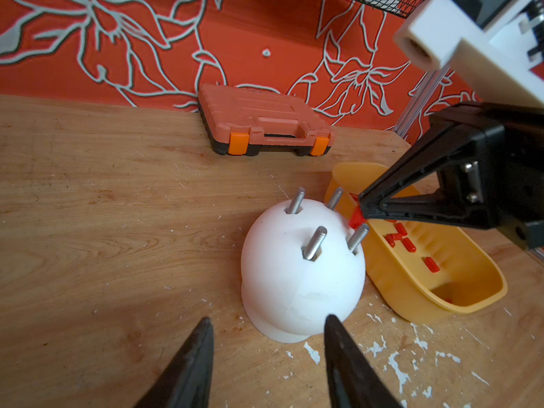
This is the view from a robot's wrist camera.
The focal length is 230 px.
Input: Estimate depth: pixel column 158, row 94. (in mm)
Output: 477 mm
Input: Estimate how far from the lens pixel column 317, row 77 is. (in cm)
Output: 60.2 cm
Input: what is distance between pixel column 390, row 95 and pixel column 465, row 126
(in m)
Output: 0.714 m
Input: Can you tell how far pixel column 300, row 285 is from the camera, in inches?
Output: 6.7 in
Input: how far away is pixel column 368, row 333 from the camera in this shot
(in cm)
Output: 26.5 cm
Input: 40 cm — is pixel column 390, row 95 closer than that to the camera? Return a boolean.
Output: False
